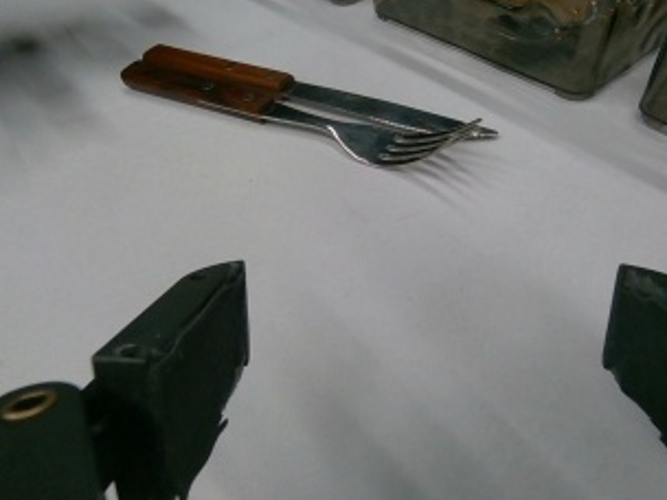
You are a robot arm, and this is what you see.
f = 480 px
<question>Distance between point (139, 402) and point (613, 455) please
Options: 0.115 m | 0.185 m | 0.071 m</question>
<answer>0.115 m</answer>
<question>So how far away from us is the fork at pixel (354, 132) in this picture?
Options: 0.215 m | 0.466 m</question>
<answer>0.215 m</answer>
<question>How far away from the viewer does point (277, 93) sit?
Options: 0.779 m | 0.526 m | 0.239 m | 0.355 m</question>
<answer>0.239 m</answer>
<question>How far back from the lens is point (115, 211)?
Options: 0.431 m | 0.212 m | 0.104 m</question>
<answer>0.212 m</answer>
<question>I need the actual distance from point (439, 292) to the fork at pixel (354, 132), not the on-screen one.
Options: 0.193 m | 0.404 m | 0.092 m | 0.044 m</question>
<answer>0.092 m</answer>
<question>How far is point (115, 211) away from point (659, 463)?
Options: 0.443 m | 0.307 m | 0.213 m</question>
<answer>0.213 m</answer>
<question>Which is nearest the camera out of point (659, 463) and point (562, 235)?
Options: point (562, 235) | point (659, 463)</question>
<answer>point (659, 463)</answer>
